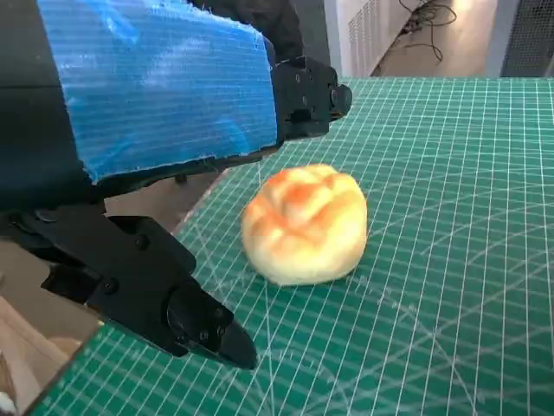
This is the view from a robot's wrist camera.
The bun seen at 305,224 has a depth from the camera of 7.3 inches.
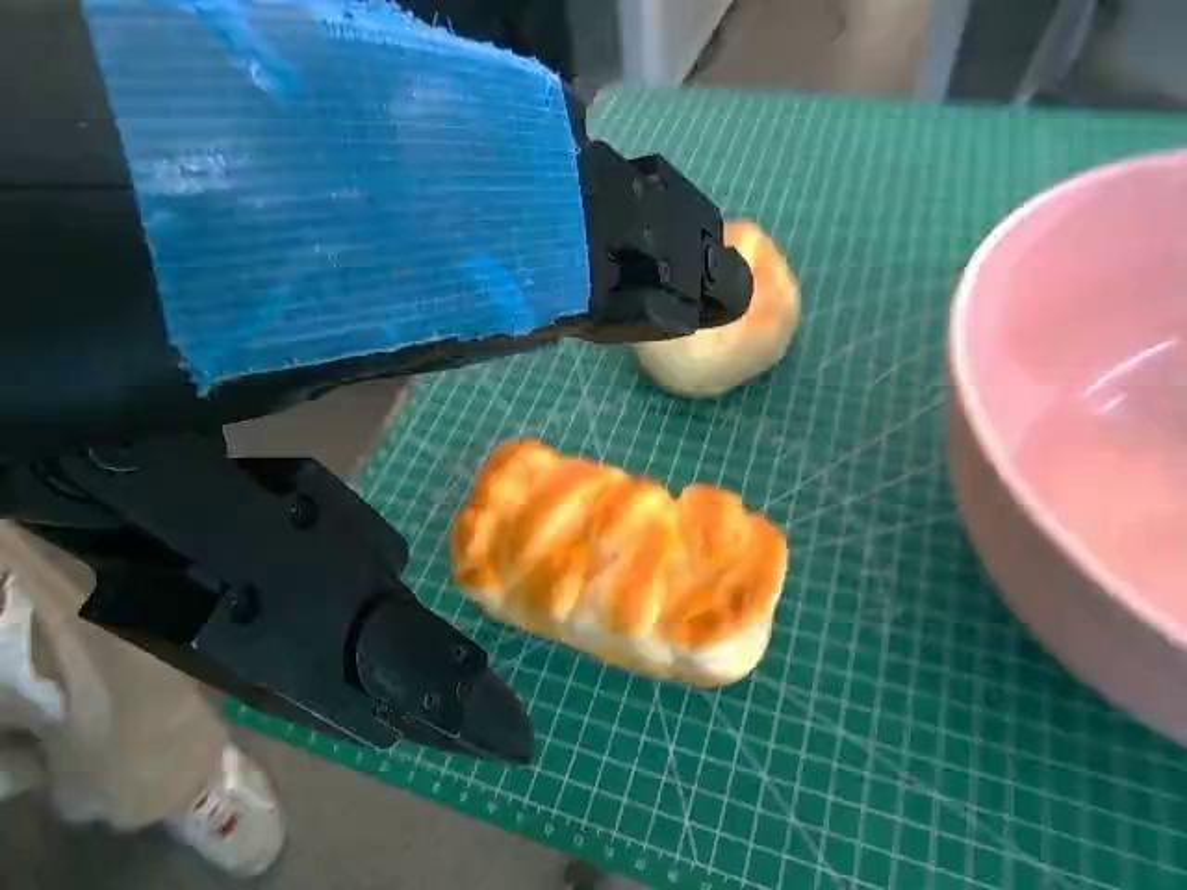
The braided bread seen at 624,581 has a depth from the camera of 8.5 inches.
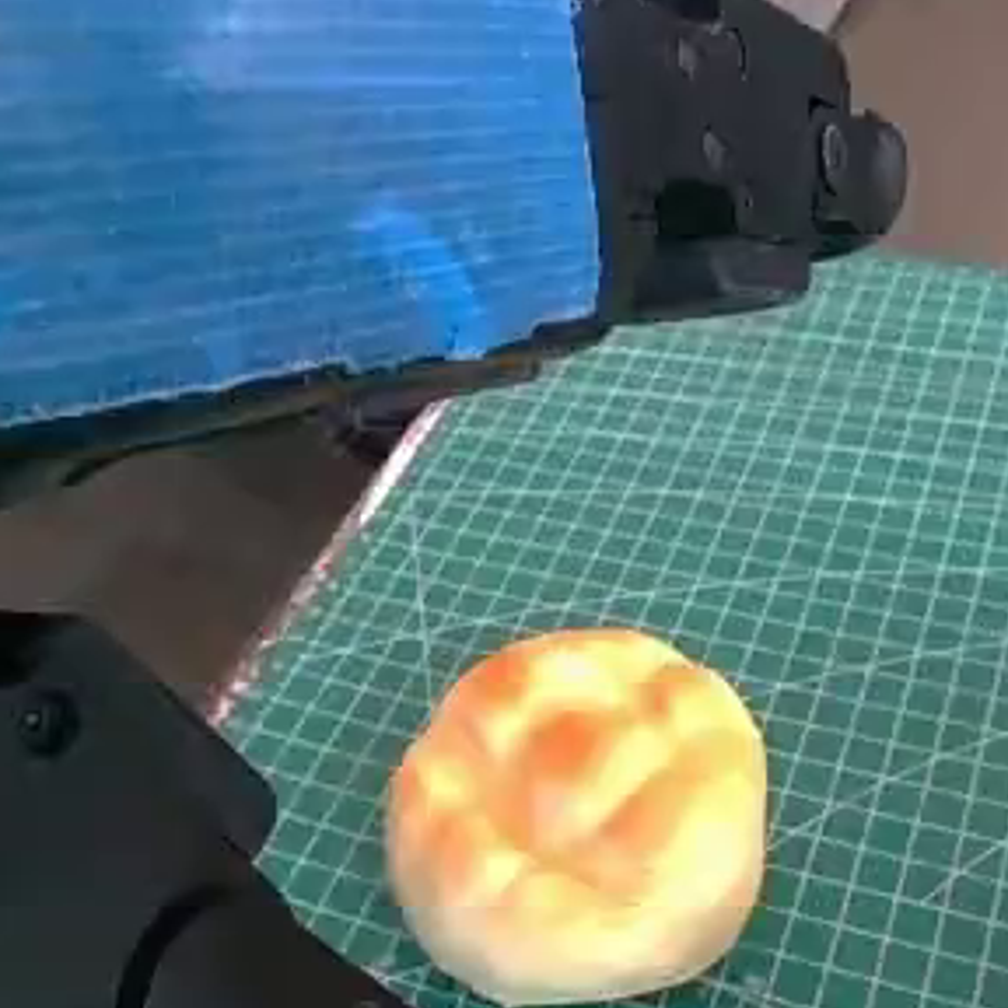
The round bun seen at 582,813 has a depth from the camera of 10.1 inches.
